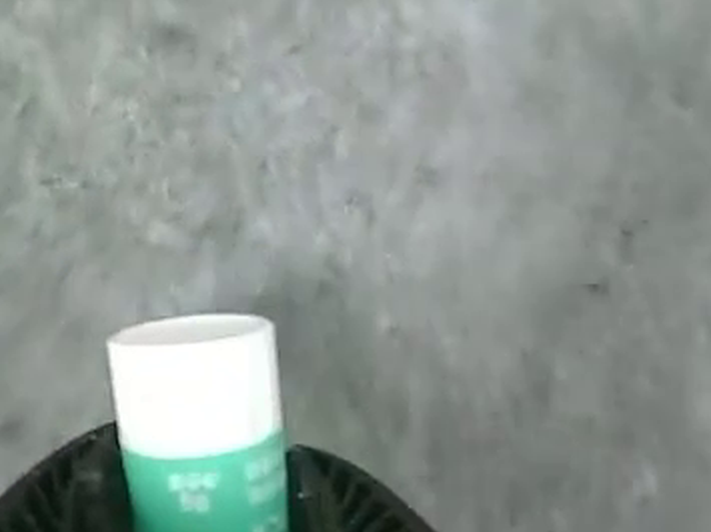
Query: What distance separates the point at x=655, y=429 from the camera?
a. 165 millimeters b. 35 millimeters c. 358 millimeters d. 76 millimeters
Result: a
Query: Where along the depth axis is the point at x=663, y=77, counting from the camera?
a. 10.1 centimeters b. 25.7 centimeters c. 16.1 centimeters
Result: c
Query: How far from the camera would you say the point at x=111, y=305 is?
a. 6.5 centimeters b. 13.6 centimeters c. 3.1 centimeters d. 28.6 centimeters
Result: b
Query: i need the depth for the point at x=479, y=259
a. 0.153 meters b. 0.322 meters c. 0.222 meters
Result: a
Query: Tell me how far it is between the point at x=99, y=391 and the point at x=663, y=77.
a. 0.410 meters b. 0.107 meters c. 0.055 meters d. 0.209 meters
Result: b
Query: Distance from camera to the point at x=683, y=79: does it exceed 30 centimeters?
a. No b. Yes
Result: a
